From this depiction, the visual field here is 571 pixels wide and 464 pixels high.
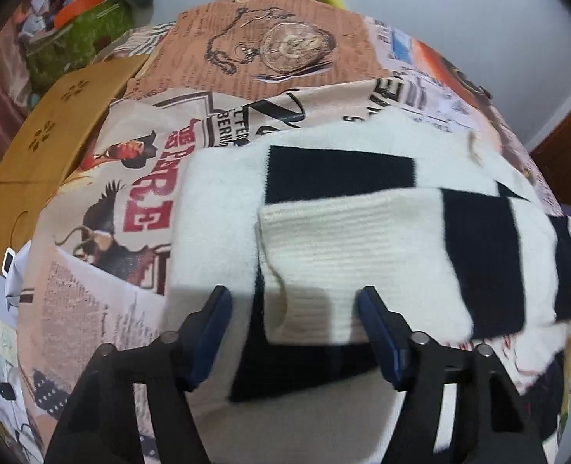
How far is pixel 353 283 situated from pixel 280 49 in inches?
15.45

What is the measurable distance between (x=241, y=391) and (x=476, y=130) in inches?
14.64

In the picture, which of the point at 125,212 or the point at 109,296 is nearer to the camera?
the point at 109,296

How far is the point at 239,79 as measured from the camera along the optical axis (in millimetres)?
290

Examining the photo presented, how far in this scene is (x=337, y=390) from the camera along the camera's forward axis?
0.103m

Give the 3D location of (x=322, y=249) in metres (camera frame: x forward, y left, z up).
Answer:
(0.116, -0.018, -0.009)

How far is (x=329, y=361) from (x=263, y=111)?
0.226 metres

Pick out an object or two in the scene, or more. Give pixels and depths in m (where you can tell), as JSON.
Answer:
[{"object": "newspaper-print bedspread", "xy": [112, 198], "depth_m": 0.148}, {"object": "ribbed cream cuff", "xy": [349, 260], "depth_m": 0.115}, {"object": "wooden lap tray", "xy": [42, 135]}]

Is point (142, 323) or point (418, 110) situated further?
point (418, 110)

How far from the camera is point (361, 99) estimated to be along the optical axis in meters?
0.231

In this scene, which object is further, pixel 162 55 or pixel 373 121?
pixel 162 55

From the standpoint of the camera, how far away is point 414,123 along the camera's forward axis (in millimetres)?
202

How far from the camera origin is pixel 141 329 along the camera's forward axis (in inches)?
4.75

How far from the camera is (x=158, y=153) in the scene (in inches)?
8.39

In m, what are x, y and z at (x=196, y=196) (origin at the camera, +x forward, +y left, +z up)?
(0.132, 0.052, 0.021)

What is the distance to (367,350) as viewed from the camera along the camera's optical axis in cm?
11.0

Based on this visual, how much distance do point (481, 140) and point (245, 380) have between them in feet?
1.167

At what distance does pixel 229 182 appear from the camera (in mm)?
136
